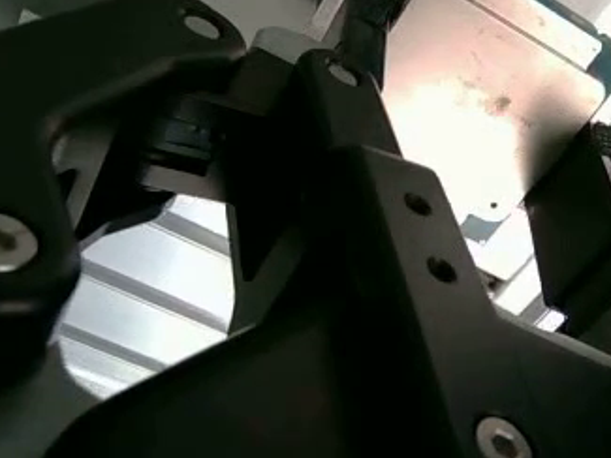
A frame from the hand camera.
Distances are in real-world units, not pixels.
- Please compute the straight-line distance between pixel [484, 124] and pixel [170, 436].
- 4.1 in
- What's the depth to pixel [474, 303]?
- 3.1 in
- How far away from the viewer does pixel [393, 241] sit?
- 3.2 in
